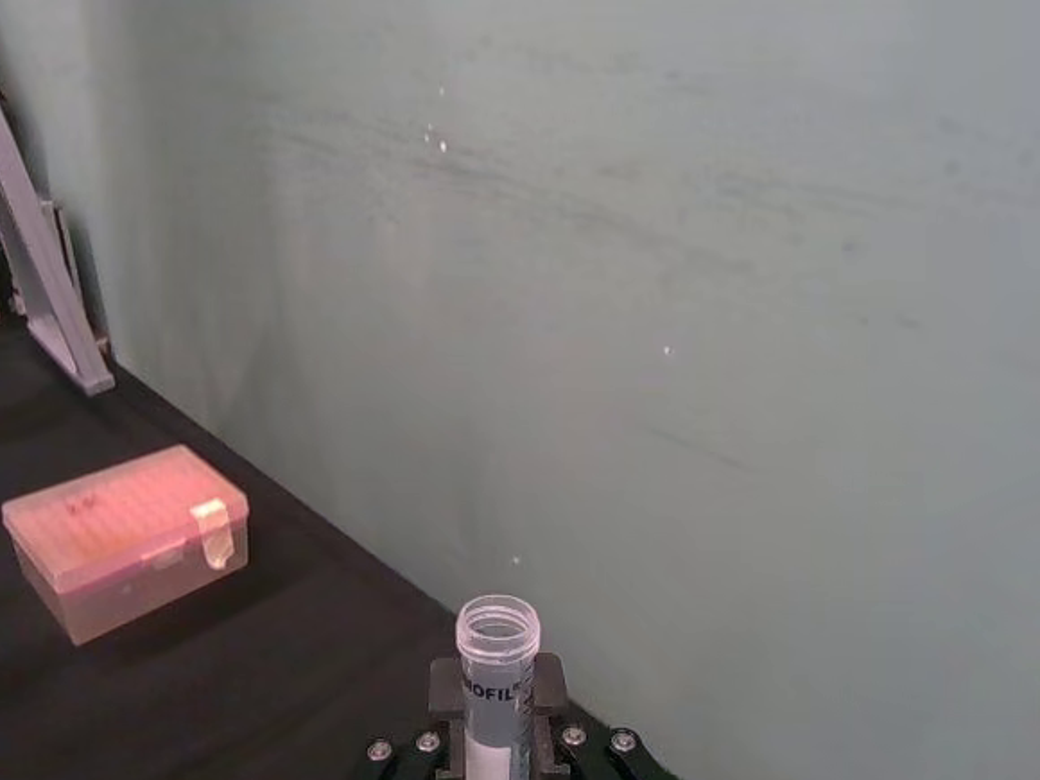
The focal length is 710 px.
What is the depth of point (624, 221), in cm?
65.6
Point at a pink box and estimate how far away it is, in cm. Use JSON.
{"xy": [113, 542], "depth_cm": 39.0}
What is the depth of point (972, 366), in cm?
50.6
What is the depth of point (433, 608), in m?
0.441
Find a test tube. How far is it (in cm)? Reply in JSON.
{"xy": [504, 664], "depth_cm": 14.4}
